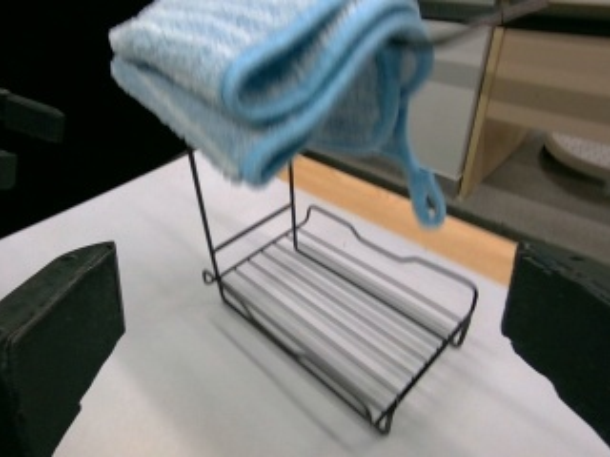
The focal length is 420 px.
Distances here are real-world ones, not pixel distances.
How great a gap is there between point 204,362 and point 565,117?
1335 millimetres

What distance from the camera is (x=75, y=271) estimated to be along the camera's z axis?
72mm

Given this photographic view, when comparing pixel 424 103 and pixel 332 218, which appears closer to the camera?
pixel 332 218

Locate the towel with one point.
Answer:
[271,77]

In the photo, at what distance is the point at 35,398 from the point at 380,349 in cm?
33.2

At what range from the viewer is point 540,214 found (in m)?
1.515

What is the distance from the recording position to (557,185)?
5.416ft

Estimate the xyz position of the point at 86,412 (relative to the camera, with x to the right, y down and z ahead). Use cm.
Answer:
(-17.6, 14.8, 31.9)

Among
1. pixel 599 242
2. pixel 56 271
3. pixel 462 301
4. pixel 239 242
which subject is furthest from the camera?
pixel 599 242

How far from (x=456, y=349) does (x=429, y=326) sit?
0.097 ft

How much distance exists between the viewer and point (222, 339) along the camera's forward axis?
14.73 inches

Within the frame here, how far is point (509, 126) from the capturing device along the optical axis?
5.518ft

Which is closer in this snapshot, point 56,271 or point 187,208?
point 56,271

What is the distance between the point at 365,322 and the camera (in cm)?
38.7

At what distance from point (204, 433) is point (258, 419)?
0.135 feet

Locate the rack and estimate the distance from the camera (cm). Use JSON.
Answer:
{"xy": [347, 322], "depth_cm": 38.7}

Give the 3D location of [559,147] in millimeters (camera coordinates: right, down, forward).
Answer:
(983, -315, 1678)

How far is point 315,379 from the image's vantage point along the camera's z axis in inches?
13.41

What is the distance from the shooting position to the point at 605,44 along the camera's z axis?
3.742 feet
